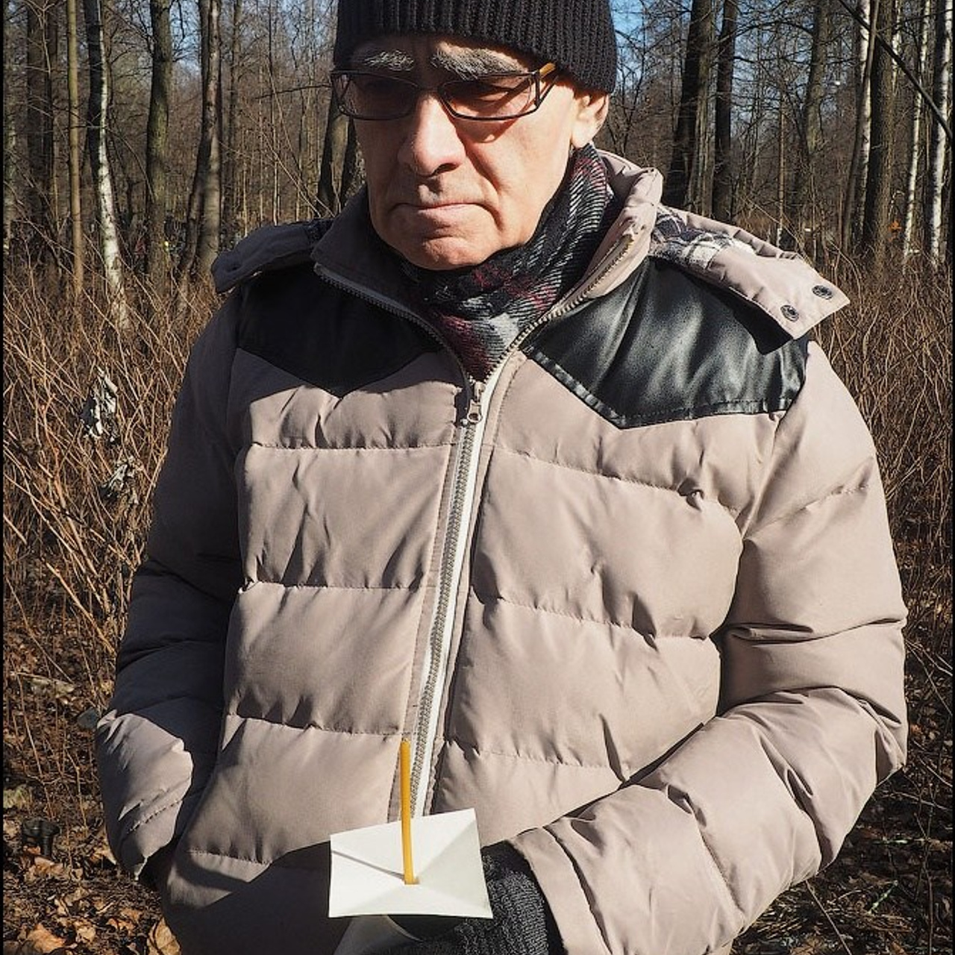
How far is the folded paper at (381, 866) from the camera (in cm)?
80.4
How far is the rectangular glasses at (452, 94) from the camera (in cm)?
83.3
